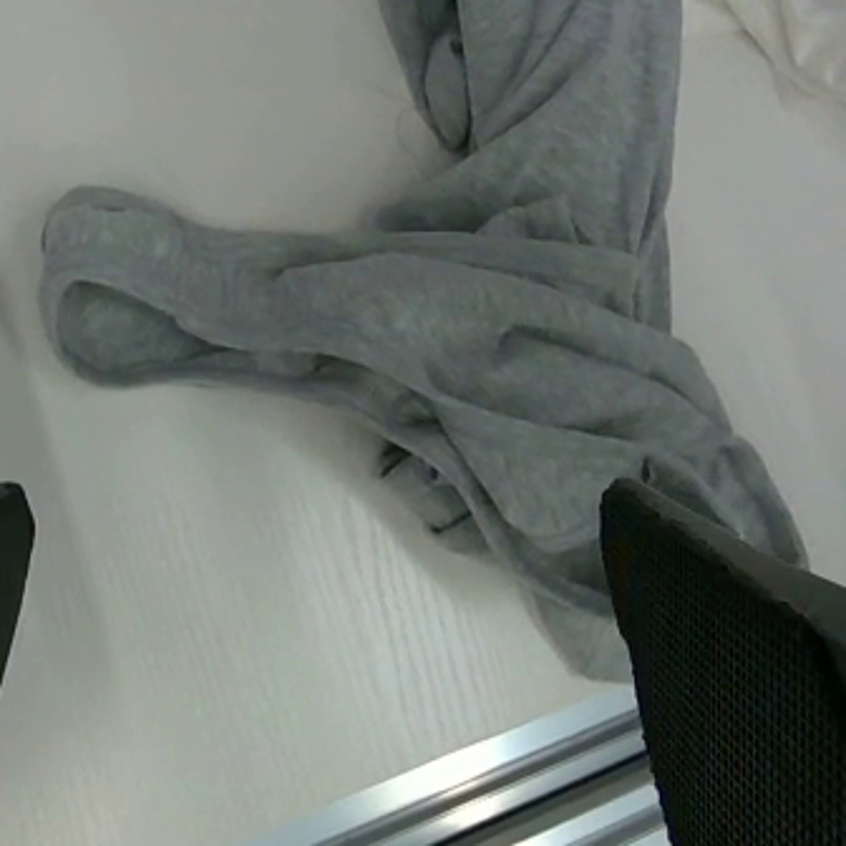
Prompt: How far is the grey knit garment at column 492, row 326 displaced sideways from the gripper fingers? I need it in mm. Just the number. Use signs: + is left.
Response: -65

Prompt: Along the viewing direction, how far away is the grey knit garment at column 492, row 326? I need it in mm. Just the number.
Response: 346

